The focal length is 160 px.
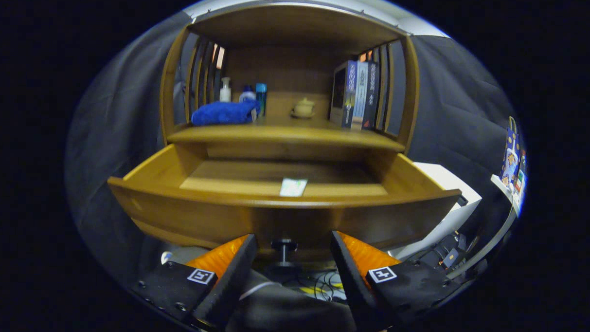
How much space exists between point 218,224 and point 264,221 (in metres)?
0.050

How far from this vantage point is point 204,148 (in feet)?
1.496

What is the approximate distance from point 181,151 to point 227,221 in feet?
1.006

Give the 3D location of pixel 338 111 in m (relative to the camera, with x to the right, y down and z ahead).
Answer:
(0.138, -0.200, 0.457)

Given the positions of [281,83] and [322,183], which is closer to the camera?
[322,183]

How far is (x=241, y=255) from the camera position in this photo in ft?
0.313

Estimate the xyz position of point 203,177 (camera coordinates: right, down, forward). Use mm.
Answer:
(-243, 34, 365)

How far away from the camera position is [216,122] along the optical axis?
38.4 cm

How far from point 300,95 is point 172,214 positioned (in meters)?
0.635

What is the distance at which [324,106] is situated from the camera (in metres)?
0.613

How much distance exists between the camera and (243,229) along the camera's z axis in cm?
13.4

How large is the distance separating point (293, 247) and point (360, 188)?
0.275m

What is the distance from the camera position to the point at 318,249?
0.157 m

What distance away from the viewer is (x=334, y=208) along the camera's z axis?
124mm

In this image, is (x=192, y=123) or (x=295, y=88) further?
(x=295, y=88)

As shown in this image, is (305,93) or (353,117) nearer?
(353,117)

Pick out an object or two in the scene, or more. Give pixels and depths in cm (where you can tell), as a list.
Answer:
- small card (293, 187)
- drawer knob (283, 247)
- wooden drawer (280, 215): 12.5 cm

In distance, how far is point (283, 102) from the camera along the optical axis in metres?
0.607
